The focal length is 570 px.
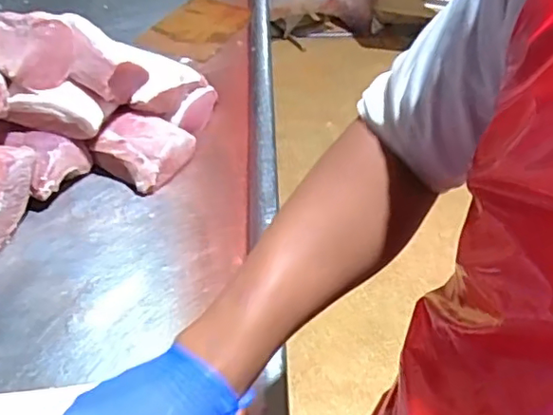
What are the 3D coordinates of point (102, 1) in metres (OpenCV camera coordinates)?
(-0.406, -0.483, 1.353)

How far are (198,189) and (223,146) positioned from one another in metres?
0.108

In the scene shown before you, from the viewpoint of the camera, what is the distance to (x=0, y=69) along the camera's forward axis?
2.741 ft

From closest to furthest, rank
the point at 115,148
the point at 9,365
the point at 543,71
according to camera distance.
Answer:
the point at 543,71
the point at 9,365
the point at 115,148

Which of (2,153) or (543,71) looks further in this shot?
(2,153)

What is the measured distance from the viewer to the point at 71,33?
84.3 centimetres

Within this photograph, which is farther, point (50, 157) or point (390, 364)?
point (390, 364)

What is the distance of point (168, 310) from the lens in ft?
2.365

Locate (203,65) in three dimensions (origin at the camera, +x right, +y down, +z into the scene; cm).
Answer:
(-14.3, -28.0, 113.0)

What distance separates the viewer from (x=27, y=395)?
0.445 metres

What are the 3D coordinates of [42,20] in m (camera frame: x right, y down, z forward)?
(-0.335, -0.268, 0.831)

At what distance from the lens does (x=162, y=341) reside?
69.5cm

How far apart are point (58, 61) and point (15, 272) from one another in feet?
1.009

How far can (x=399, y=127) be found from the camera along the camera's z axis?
36.9 cm

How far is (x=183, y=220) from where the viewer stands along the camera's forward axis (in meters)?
0.828

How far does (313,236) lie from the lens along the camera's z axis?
14.81 inches

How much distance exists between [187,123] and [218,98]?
109 millimetres

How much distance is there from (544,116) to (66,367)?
0.610 meters

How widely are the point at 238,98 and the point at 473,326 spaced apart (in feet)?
2.745

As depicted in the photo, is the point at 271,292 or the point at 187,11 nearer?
the point at 271,292

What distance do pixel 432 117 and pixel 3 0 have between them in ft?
4.577

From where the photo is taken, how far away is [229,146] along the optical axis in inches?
37.22

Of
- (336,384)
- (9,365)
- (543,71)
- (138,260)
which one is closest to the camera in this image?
(543,71)
